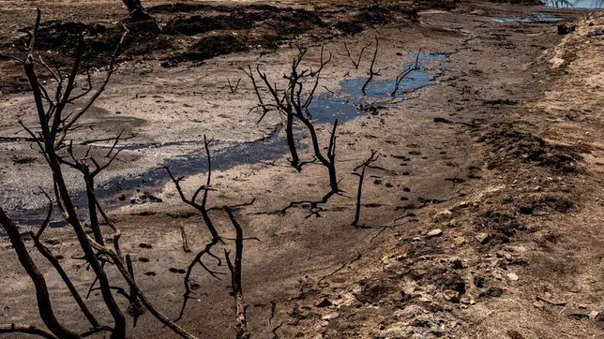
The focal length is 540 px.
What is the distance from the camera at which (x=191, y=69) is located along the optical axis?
46.7ft

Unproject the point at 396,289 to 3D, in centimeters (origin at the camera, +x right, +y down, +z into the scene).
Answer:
(79, 104, 485)

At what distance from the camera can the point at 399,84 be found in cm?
1424

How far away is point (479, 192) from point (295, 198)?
2377 mm

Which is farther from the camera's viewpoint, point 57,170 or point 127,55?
point 127,55

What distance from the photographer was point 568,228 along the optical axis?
5.95 meters

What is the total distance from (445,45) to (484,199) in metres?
15.4

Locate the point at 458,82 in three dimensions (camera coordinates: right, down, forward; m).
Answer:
(4.08, -2.33, 14.81)

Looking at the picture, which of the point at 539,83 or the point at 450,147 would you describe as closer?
the point at 450,147

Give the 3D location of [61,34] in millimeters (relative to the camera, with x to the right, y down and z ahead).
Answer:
(-6798, -3834, 14292)

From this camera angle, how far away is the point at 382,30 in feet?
73.9

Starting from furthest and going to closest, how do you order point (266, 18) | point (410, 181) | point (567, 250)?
1. point (266, 18)
2. point (410, 181)
3. point (567, 250)

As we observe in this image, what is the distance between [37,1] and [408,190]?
731 inches

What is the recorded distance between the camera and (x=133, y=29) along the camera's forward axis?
1543 centimetres

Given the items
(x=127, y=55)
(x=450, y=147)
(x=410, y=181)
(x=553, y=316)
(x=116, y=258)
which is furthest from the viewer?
(x=127, y=55)

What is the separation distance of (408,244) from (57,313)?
3555 millimetres

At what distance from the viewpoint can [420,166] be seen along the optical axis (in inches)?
344

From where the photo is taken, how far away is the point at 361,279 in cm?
529

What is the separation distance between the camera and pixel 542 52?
1977cm

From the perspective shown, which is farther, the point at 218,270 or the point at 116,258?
the point at 218,270

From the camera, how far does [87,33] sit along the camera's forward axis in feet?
48.6

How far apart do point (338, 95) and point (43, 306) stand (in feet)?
36.0

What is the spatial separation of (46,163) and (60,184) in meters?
5.97
